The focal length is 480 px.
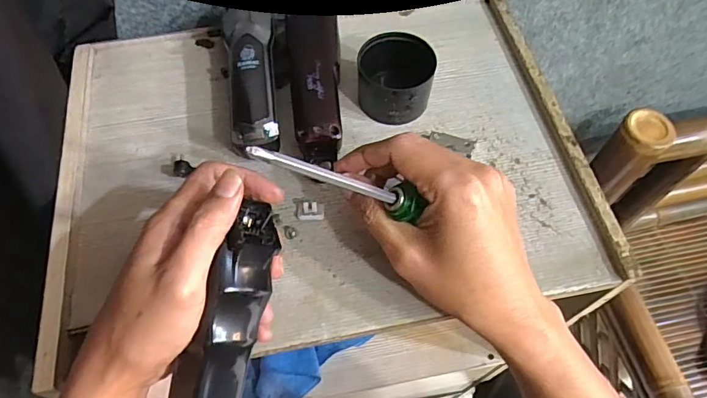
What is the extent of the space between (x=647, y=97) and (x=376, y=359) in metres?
0.57

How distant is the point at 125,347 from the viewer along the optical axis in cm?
25.1

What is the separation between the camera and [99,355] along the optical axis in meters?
0.26

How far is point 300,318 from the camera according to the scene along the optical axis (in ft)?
1.07

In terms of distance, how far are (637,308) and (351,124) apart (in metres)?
0.65

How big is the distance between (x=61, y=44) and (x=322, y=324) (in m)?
0.34

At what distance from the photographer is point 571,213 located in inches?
14.16

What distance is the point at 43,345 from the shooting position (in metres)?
0.30

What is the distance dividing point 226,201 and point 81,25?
0.874ft

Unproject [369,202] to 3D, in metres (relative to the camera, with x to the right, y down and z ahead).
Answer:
(0.010, 0.002, 0.299)

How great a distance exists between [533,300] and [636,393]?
68.0 centimetres

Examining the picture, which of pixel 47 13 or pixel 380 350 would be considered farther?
pixel 380 350

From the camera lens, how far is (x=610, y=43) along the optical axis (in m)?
0.62

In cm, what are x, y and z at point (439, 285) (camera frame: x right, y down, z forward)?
(5.0, 5.0, 28.1)

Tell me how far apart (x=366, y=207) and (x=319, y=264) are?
6.9 centimetres

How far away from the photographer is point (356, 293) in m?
0.34

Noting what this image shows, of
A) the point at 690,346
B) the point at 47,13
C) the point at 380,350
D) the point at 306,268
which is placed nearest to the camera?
the point at 306,268

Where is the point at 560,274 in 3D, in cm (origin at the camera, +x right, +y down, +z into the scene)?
(14.5, 5.3, 33.9)

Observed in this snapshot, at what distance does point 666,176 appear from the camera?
32.57 inches

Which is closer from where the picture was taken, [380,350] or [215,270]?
[215,270]

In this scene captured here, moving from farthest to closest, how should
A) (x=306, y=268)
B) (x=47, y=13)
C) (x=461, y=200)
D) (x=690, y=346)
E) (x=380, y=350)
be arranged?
(x=690, y=346)
(x=380, y=350)
(x=47, y=13)
(x=306, y=268)
(x=461, y=200)

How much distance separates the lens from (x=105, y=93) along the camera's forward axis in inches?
16.38

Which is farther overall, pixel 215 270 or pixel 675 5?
pixel 675 5
